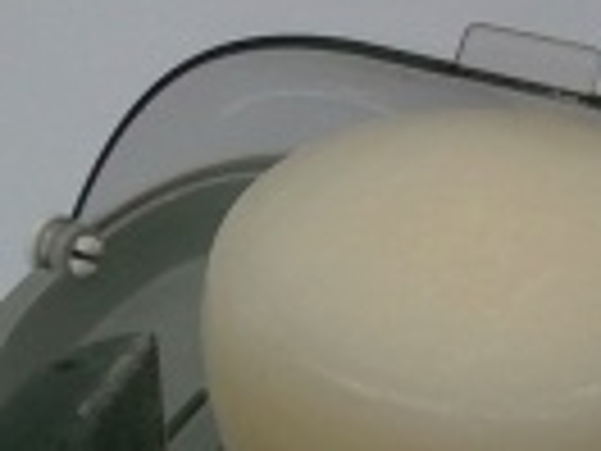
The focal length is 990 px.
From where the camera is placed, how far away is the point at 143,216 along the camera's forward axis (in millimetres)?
160

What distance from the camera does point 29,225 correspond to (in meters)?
0.226

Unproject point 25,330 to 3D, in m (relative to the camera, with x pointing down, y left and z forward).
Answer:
(0.015, 0.038, 0.143)

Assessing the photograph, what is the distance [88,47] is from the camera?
0.245 m

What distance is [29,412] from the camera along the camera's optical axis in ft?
0.270

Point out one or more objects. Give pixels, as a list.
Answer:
- clear lid (498, 84)

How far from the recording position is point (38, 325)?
0.146m

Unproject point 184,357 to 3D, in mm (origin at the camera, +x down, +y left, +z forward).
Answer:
(21, 17, 154)

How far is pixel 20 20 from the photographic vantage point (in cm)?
25.8

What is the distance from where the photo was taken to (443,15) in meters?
0.213

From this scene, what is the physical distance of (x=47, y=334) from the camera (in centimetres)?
14.9
